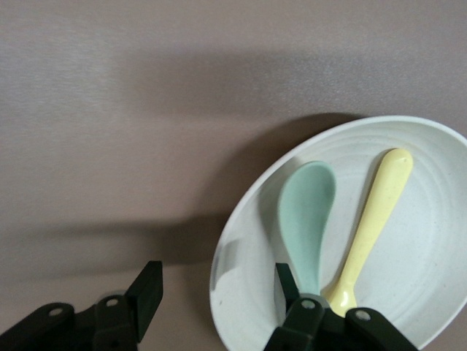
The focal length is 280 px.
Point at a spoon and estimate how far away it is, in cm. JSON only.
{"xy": [309, 190], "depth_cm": 16.9}
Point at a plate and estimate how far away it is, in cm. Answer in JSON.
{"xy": [412, 279], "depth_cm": 22.6}
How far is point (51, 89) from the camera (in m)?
0.139
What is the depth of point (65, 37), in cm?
13.4
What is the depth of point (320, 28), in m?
0.156
